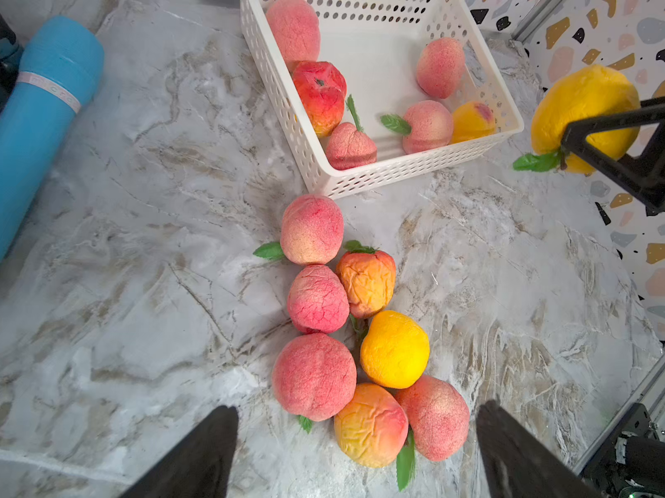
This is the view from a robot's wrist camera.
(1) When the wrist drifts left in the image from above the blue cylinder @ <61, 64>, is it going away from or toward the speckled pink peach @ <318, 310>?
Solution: Away from.
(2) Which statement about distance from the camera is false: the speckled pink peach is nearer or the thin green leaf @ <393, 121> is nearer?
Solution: The thin green leaf is nearer.
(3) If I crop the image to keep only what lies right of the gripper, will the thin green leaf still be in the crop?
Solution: Yes.
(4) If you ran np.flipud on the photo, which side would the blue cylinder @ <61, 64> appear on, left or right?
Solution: Left.
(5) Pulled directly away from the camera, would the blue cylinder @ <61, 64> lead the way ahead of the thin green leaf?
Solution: No.
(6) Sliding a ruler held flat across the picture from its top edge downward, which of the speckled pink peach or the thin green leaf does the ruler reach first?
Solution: The thin green leaf.
